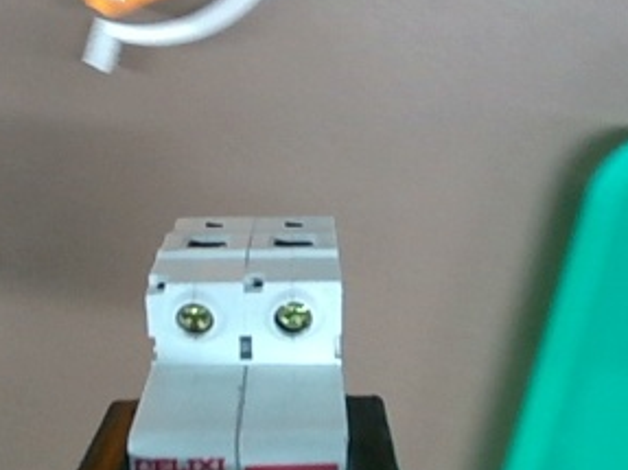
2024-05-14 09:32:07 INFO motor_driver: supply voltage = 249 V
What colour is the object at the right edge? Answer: The object at the right edge is green.
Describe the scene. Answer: A pale two-pole circuit breaker with two visible screws sits at the bottom of the view, with dark shapes on either side of it. Part of a green object is at the right edge, and a curved white item with a bit of orange is at the top left. The background is a plain greyish-brown surface.
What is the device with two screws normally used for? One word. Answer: Protection
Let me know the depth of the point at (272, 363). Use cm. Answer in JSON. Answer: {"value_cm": 16.1}
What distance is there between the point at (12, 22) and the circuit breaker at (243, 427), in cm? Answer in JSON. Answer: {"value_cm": 28.7}
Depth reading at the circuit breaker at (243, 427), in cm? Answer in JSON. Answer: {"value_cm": 14.5}
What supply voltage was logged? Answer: 249 V
